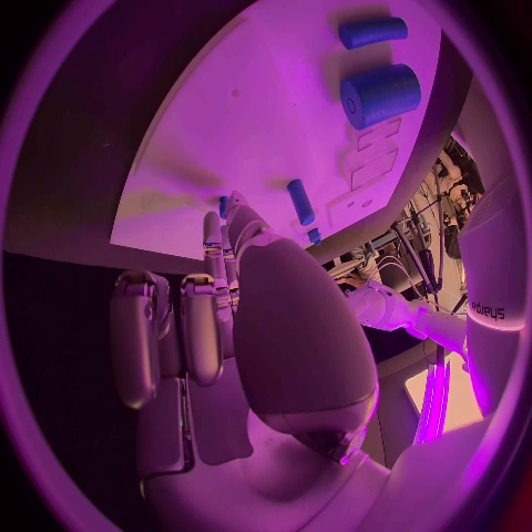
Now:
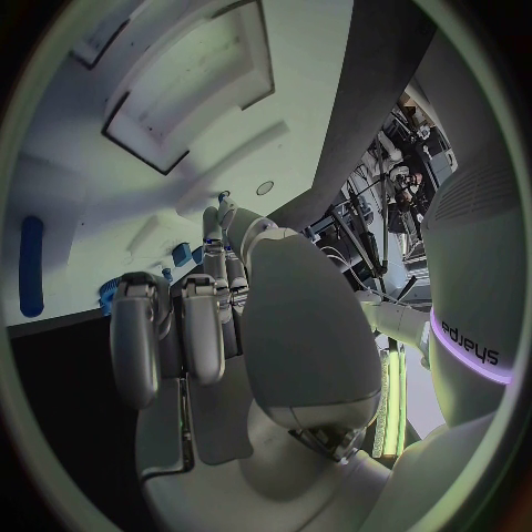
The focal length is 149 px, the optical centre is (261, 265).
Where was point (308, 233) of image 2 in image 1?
[368, 248]
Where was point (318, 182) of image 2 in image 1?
[392, 199]
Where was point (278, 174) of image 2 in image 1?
[374, 197]
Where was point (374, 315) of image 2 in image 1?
[427, 323]
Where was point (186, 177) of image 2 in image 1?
[342, 193]
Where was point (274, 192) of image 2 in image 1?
[367, 207]
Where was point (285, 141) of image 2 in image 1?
[382, 181]
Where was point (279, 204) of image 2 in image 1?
[366, 215]
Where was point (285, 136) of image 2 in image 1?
[383, 179]
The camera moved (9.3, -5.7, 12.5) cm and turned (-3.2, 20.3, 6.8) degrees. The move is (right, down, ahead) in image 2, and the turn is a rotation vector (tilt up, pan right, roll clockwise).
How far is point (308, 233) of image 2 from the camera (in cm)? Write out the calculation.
In image 1: (368, 248)
Lens distortion: too large to triangulate
Estimated depth ≈ 127.5 cm
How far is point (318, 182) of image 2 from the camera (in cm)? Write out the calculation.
In image 1: (392, 199)
Lens distortion: too large to triangulate
Estimated depth ≈ 25.8 cm
